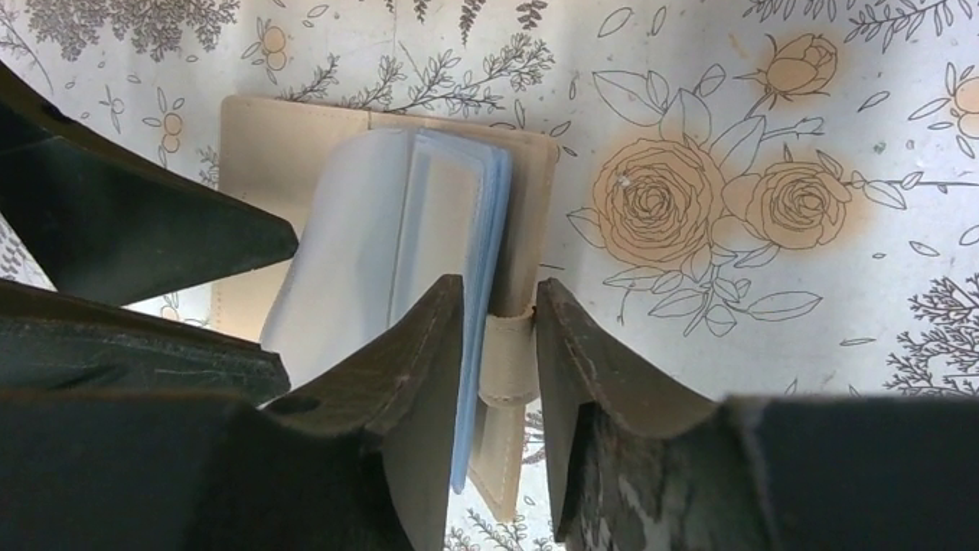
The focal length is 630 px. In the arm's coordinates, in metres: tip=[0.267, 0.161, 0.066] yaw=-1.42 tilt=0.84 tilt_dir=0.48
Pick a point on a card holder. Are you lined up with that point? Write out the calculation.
Card holder: at (281, 134)
Where the gripper would land if lowered straight down: (507, 284)
Error right in the picture ≈ -0.108 m
Error up in the picture ≈ 0.041 m
Picture right, in the arm's axes = (cos(yaw), sin(yaw)) = (cos(-1.42), sin(-1.42)) = (0.150, -0.989)
Picture up, in the arm's axes = (-sin(yaw), cos(yaw)) = (0.989, 0.150)
Move = error right · picture right + error up · picture up = -0.108 · (0.150, -0.989) + 0.041 · (0.989, 0.150) = (0.024, 0.113) m
Target = tip + move = (0.267, 0.161) + (0.024, 0.113) = (0.291, 0.274) m
Distance to move = √(0.024² + 0.113²) = 0.116 m
Lined up (within 0.02 m)? 0.116 ≥ 0.02, so no
